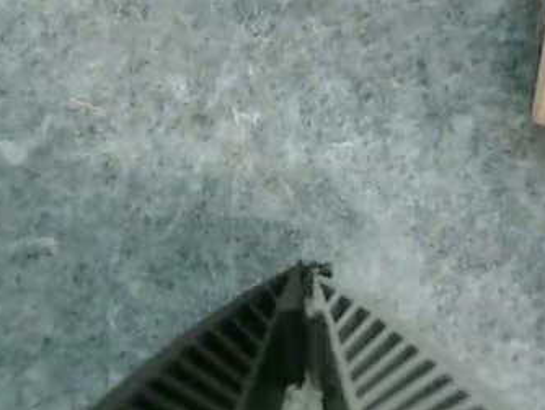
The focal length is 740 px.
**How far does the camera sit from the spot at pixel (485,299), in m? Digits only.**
0.131

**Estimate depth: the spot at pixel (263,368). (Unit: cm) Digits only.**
10.9

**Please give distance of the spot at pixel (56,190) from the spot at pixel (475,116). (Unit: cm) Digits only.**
8.0

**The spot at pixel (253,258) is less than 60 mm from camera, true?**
no

